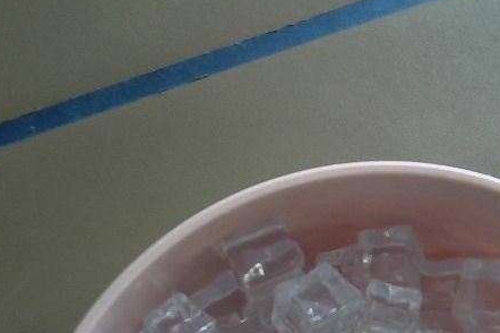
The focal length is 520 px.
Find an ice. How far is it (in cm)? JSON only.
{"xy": [318, 306], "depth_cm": 18.4}
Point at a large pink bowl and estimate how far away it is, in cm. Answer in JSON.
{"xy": [468, 213], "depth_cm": 16.3}
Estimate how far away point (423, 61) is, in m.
0.243
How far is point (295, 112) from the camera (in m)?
0.239
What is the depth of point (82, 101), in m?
0.234
